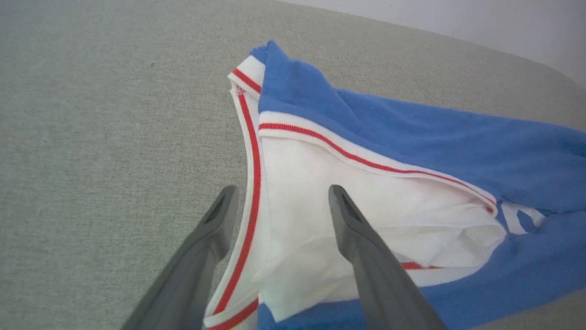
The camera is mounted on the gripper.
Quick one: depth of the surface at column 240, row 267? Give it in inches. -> 4.9 inches
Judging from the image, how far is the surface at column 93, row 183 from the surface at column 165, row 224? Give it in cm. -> 5.2 centimetres
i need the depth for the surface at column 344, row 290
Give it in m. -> 0.119 metres
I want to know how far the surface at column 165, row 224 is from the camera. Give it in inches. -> 5.1 inches
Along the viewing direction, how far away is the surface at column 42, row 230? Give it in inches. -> 4.6 inches
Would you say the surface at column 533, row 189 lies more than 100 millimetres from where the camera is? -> yep
